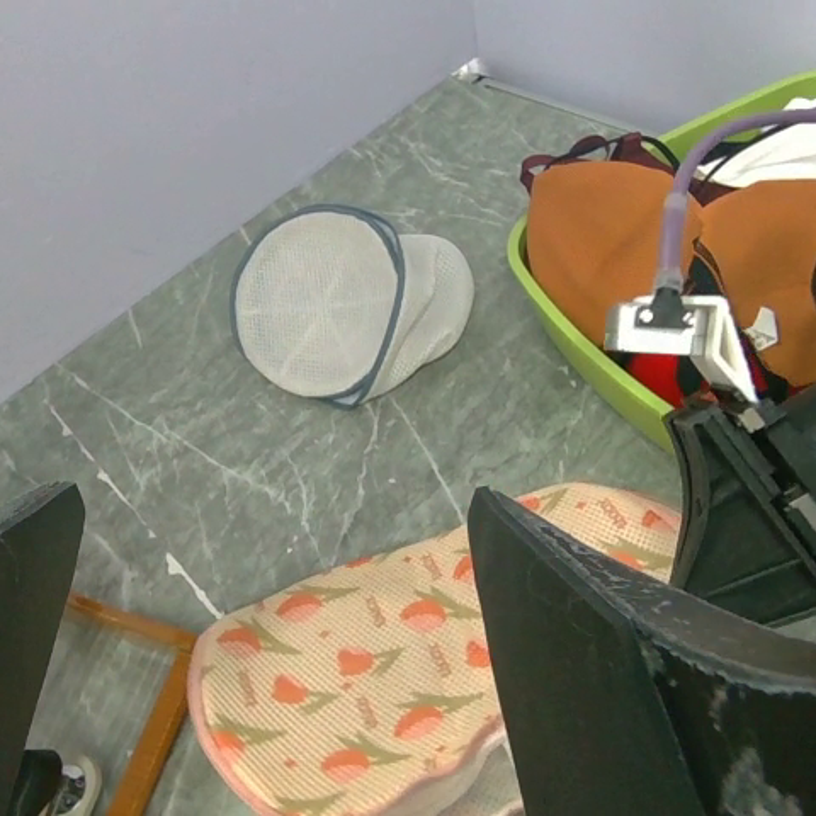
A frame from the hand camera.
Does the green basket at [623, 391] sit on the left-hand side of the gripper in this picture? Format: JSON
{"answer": false}
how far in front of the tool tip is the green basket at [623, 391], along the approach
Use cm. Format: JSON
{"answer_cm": 23.4}
